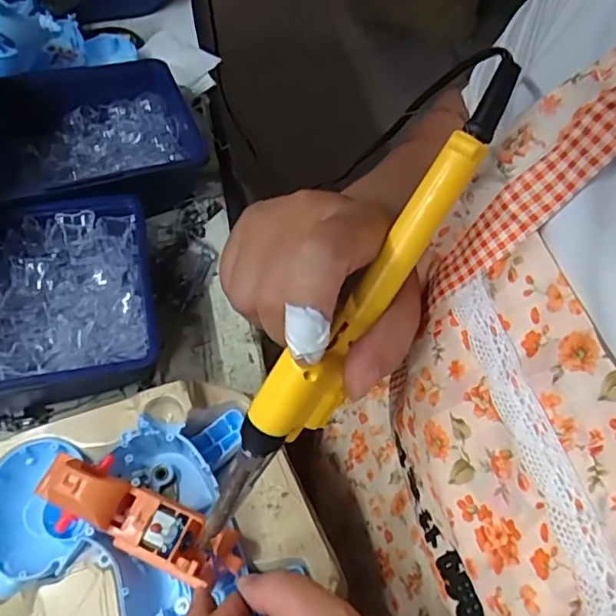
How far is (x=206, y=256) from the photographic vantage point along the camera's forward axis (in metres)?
0.45

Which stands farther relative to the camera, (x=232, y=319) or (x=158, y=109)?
(x=158, y=109)

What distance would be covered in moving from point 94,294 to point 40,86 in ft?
0.67

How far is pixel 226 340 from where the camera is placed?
42.0 cm

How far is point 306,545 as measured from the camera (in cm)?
30.7

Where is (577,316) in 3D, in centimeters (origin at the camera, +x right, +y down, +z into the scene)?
(9.8, 0.3, 21.1)

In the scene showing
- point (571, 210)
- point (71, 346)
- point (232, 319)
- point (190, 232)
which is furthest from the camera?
point (190, 232)

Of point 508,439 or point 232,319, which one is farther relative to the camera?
point 232,319

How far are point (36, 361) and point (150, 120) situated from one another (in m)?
0.23

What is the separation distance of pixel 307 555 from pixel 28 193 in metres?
0.30

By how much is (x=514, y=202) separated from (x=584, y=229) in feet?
0.09

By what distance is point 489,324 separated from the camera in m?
0.24

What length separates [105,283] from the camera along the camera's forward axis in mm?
399

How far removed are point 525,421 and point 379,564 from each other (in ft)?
0.59

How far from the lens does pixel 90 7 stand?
60.4 centimetres

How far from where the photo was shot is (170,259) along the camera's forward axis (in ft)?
1.51

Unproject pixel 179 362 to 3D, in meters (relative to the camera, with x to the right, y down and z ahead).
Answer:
(-0.092, 0.039, 0.413)

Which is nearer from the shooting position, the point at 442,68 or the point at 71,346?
the point at 71,346

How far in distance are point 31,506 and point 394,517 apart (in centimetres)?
21.2

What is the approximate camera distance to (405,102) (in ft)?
5.58

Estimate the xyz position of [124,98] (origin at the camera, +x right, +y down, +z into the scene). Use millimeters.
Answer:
(-160, -182, 502)

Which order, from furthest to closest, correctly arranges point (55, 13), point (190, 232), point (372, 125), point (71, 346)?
1. point (372, 125)
2. point (55, 13)
3. point (190, 232)
4. point (71, 346)

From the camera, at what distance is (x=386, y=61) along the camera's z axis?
162.5cm
